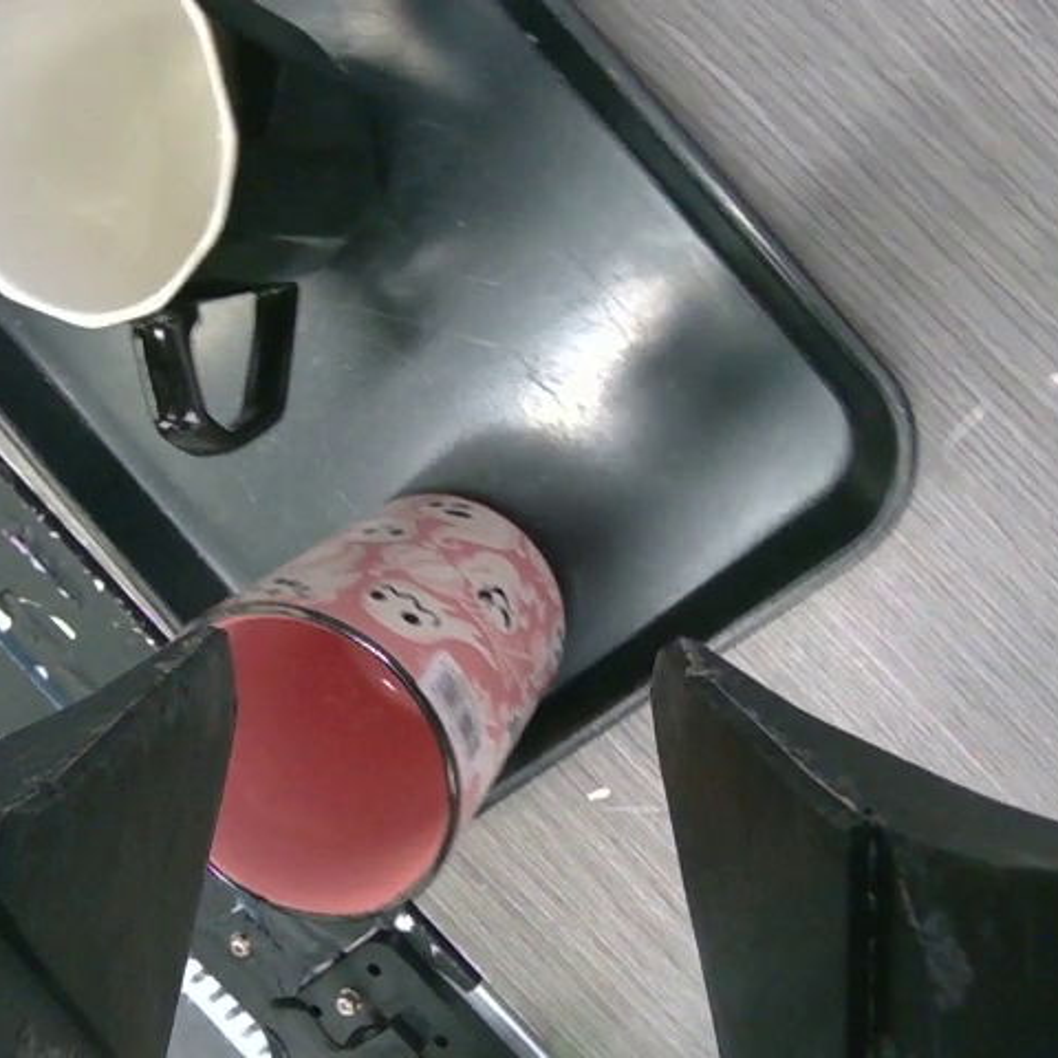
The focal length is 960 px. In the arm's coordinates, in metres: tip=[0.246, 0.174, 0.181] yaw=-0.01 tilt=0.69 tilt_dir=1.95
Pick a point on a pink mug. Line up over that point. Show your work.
Pink mug: at (397, 638)
Where the gripper would land: (608, 474)
Error right in the image: about -0.031 m
Error up in the image: about -0.021 m
Image right, in the arm's axes = (cos(yaw), sin(yaw)) = (cos(-0.01), sin(-0.01)) = (1.000, -0.010)
Image up, in the arm's axes = (-sin(yaw), cos(yaw)) = (0.010, 1.000)
Move = error right * image right + error up * image up = -0.031 * (1.000, -0.010) + (-0.021) * (0.010, 1.000) = (-0.031, -0.021) m
Goal = tip + move = (0.246, 0.174) + (-0.031, -0.021) = (0.215, 0.153) m
Length of the move = sqrt((-0.031)^2 + (-0.021)^2) = 0.037 m
Lined up to begin with (within 0.02 m)? 0.037 >= 0.02, so no
